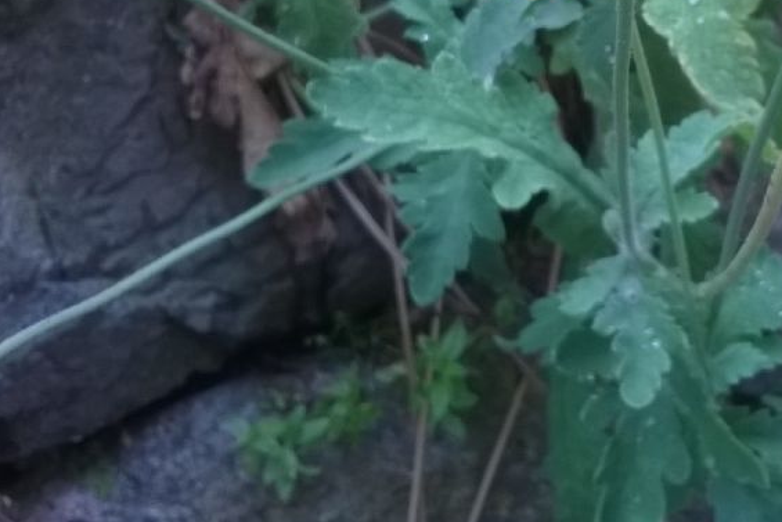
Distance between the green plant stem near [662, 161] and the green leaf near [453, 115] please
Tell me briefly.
Roughly 3.5 centimetres.

